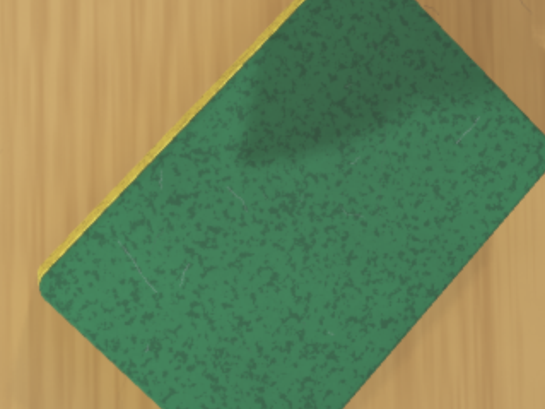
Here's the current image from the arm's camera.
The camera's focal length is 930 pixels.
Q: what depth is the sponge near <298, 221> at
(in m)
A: 0.191 m.
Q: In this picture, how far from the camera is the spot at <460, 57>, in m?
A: 0.199 m.
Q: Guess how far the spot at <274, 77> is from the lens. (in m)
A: 0.189 m.
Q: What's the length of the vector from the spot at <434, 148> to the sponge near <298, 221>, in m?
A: 0.033 m.
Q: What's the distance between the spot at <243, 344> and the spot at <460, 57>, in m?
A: 0.075 m.
